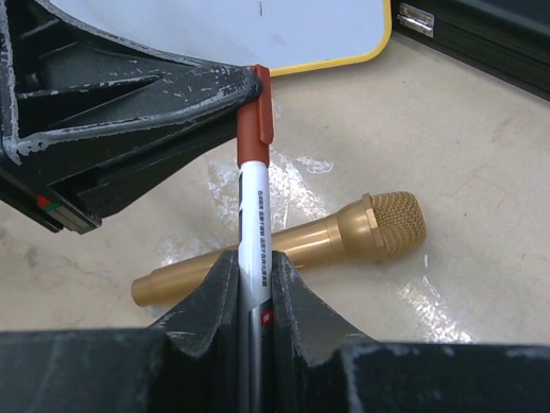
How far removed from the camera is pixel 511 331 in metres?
0.276

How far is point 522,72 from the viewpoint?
0.311 metres

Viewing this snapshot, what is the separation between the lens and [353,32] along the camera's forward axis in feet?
1.135

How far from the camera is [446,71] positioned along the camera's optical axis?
0.352 meters

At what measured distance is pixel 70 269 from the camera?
1.306ft

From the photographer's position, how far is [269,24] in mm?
356

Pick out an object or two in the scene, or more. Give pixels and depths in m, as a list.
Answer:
- white-barrelled marker pen (254, 220): 0.128 m

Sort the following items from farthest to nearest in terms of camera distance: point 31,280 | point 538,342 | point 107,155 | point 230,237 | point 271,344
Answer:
1. point 31,280
2. point 230,237
3. point 538,342
4. point 107,155
5. point 271,344

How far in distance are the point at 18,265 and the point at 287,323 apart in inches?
16.88

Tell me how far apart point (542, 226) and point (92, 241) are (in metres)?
0.379

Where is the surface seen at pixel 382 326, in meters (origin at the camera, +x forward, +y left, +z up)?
(0.300, -0.077, -0.086)

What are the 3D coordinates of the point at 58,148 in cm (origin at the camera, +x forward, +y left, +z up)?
(12.9, 6.8, 1.8)

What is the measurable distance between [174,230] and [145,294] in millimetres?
67

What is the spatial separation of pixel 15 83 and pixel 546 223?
0.319 meters

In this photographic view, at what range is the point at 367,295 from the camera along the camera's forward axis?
1.017 ft

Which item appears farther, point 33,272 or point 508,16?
point 33,272

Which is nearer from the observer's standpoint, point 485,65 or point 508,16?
point 508,16

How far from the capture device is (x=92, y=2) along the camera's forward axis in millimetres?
377
